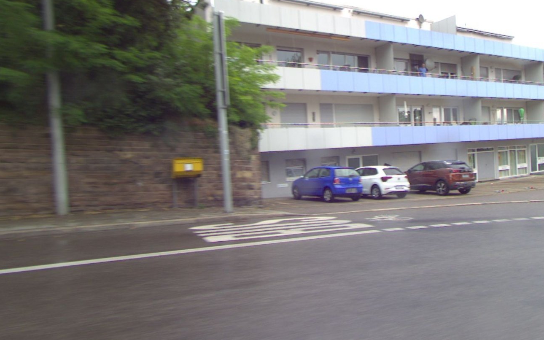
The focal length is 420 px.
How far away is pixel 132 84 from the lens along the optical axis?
41.0ft

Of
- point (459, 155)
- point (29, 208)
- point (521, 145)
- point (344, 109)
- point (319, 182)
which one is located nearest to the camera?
point (29, 208)

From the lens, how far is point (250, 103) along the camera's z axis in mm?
15709

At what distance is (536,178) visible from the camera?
26.4m

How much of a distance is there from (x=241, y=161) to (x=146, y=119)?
3.24 m

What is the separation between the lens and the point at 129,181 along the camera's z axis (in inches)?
500

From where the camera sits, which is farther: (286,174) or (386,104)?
(386,104)

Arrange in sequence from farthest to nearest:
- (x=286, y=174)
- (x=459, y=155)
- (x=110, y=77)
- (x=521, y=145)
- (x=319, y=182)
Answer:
(x=521, y=145), (x=459, y=155), (x=286, y=174), (x=319, y=182), (x=110, y=77)

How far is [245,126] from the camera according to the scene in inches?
566

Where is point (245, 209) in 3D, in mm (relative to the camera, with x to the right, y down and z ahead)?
(-697, 1038, 11652)

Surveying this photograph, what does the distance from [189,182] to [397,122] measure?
15.7 metres

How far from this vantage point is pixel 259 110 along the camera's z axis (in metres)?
14.1

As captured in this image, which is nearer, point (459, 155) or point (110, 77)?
point (110, 77)

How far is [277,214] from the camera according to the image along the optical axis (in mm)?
11188

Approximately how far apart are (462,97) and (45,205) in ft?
82.8

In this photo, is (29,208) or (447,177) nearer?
(29,208)

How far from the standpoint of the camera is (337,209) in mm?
12512

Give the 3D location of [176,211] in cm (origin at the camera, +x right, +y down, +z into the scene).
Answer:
(-241, 104, 1109)

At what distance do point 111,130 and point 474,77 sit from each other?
76.2 ft

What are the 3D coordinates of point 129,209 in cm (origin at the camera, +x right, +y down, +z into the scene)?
(-367, 99, 1135)

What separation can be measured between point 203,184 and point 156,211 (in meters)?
2.75

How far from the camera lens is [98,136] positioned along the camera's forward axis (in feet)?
40.6

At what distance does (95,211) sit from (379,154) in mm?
16964
